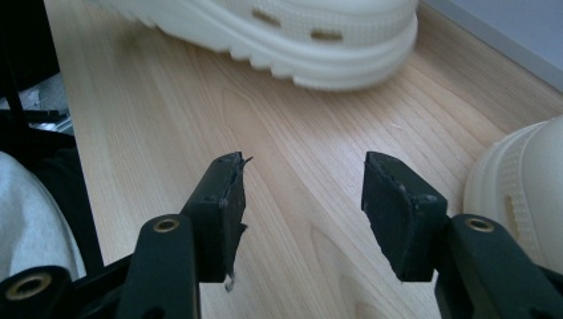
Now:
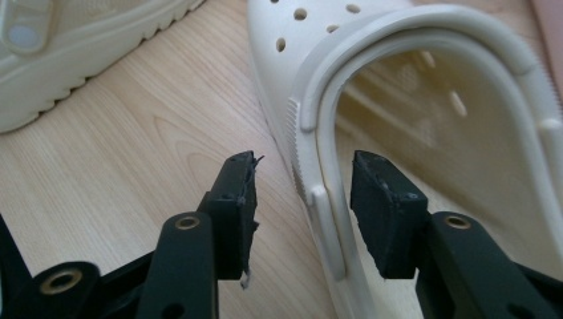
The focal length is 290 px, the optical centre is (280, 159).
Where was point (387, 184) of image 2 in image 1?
on the gripper
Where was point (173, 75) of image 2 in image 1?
[339, 169]
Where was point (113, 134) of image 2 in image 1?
[254, 233]
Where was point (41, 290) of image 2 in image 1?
on the gripper
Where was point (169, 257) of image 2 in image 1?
on the gripper
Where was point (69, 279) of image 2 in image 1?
on the gripper
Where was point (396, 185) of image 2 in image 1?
on the gripper
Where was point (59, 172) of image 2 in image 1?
hidden
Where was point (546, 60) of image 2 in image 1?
out of view
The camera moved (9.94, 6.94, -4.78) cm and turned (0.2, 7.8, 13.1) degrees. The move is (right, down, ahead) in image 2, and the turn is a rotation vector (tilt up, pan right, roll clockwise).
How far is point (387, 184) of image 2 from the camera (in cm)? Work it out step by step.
In image 1: it moves with the camera, so can't triangulate
Estimated depth: about 7.8 cm
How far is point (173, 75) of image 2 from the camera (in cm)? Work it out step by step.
In image 1: (339, 169)
Lens distortion: small
Without the rotation = (339, 169) rotated by (-0.2, -7.8, -13.1) degrees = (300, 161)
Shift in x = 300 - 173 = 127 px
Pixels from centre = 300 - 280 = 20 px
Depth = (focal length * move right - pixels from centre * move ahead) / shift = (290 * 9.94 - 20 * (-4.78)) / 127 = (2882.6 - (-95.6)) / 127 = 2978.2 / 127 = 23.5 cm
